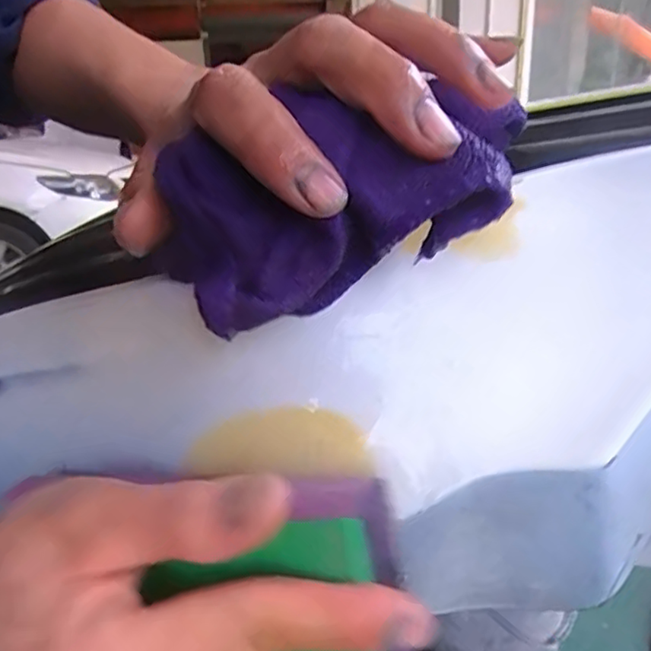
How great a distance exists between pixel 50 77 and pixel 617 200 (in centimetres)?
31.3

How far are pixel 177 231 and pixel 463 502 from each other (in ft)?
0.408

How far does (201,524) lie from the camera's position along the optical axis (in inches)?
6.35

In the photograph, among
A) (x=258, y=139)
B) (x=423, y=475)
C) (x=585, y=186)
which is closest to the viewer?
(x=258, y=139)

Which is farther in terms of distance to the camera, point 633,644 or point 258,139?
point 633,644

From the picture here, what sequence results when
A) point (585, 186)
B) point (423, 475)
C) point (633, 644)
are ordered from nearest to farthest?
point (423, 475) < point (585, 186) < point (633, 644)

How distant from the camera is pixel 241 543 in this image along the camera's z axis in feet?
0.525

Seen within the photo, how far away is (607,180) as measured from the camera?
208mm

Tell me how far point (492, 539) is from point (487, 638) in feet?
3.370

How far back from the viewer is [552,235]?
0.679 feet

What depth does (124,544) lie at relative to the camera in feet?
0.556

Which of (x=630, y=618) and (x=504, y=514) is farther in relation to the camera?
(x=630, y=618)

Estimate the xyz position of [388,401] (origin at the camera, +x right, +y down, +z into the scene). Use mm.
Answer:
(21, 25, 195)

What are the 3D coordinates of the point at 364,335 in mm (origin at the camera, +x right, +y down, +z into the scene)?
(13, 3, 200)

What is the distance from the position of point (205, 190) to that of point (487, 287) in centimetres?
9.8

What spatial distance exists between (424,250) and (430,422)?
5.5 centimetres

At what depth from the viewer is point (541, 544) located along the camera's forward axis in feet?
0.625

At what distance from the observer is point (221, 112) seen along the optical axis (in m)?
0.171

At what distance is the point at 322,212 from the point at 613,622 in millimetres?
1395

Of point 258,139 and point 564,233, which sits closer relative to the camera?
point 258,139

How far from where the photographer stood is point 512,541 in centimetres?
19.4

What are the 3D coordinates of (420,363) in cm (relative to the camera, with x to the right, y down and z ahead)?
(3.2, 1.3, 19.9)

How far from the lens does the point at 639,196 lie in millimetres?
204
